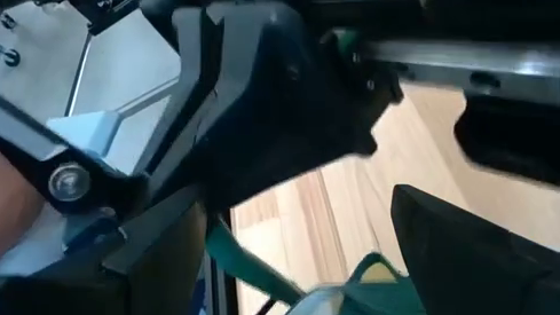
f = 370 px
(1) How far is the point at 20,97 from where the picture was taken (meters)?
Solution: 3.09m
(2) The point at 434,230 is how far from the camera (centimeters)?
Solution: 9cm
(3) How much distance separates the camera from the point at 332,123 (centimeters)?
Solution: 11cm
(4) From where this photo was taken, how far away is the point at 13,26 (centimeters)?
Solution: 424cm
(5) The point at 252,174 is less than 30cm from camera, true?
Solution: Yes
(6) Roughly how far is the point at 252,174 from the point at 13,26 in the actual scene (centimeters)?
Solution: 544cm
